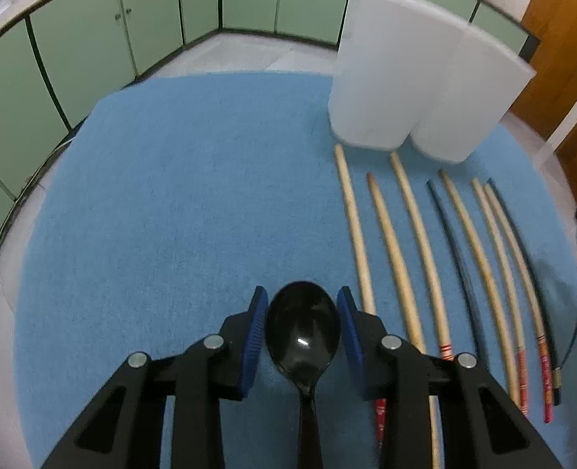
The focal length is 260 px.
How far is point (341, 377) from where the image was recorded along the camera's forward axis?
0.11 metres

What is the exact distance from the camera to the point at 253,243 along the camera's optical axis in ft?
0.48

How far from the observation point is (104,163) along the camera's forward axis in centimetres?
16.8

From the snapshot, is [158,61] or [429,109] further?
[158,61]

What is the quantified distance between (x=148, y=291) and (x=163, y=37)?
1638mm

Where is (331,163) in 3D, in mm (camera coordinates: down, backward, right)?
(-51, -179, 31)

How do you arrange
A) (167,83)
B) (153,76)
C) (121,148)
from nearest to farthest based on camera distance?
(121,148) < (167,83) < (153,76)

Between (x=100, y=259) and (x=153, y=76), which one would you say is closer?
(x=100, y=259)

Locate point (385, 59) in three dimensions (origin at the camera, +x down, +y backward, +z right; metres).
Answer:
(-0.100, -0.114, 0.054)

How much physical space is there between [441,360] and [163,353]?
125 millimetres

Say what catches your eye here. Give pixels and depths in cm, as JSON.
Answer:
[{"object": "black spoon", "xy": [303, 335], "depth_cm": 9.7}]

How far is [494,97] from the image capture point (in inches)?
4.63

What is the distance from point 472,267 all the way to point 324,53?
1699 millimetres

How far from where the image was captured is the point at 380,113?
15.0cm

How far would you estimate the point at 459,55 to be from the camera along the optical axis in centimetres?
9.8

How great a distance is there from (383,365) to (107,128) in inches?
10.93

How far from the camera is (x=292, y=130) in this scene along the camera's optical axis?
19.3 cm

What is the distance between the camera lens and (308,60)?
4.190 feet
